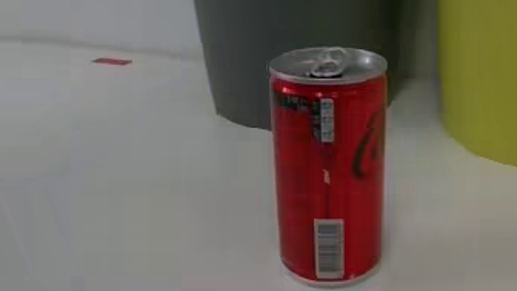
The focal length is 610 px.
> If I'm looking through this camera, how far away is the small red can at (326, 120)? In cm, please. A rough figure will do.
25 cm
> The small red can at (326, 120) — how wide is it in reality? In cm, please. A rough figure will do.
5 cm
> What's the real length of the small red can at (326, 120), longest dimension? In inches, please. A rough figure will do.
4 in
